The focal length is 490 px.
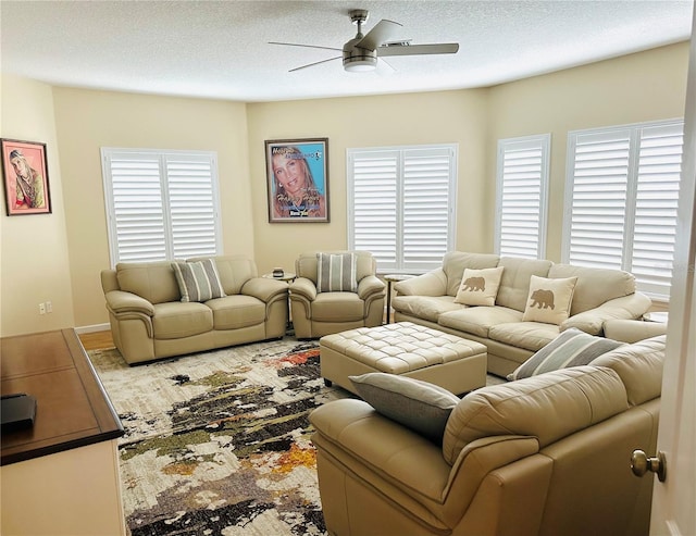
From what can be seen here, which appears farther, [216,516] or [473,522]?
[216,516]

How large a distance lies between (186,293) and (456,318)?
2.73 metres

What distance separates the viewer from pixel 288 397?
3.76 m

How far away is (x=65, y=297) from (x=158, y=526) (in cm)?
408

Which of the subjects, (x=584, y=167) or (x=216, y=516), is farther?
(x=584, y=167)

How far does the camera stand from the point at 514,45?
4.16 meters

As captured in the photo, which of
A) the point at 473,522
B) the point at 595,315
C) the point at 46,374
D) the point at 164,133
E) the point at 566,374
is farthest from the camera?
the point at 164,133

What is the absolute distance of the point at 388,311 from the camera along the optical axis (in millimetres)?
5410

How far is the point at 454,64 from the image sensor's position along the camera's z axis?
4785mm

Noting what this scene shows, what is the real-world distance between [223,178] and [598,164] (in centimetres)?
441

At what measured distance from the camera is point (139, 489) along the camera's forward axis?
2.60 m

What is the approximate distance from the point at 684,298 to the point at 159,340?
4454mm

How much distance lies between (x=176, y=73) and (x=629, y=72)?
14.1ft

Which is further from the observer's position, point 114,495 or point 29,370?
point 29,370

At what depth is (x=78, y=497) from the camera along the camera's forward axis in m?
1.59

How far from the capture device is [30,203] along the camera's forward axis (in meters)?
5.06

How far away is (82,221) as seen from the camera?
5.62m

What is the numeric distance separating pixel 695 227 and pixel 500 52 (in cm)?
399

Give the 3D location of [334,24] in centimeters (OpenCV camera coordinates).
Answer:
(-10, -178, 358)

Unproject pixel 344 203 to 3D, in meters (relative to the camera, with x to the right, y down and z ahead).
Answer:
(-0.05, -0.85, 6.46)

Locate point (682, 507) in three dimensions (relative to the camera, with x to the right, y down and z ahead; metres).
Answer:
(0.62, 0.45, 0.91)

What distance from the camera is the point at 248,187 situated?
6.64 meters

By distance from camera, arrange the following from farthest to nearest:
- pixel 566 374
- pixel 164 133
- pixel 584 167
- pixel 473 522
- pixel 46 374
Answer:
pixel 164 133, pixel 584 167, pixel 46 374, pixel 566 374, pixel 473 522
